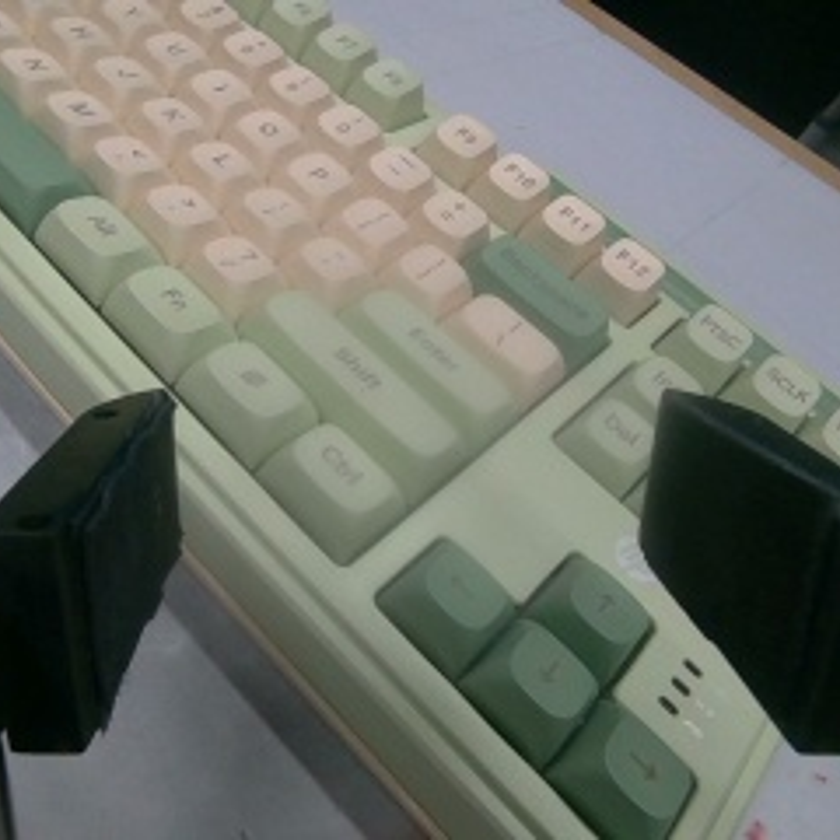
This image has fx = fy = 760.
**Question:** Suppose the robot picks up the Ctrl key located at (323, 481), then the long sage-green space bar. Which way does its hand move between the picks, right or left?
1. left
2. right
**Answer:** 1. left

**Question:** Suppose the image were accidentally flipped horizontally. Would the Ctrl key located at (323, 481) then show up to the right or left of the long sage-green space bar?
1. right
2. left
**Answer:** 2. left

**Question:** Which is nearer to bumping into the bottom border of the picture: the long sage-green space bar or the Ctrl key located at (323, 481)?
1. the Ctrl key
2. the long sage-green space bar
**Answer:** 1. the Ctrl key

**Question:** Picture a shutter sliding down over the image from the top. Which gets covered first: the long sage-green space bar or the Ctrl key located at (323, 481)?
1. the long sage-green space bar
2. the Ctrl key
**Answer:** 1. the long sage-green space bar

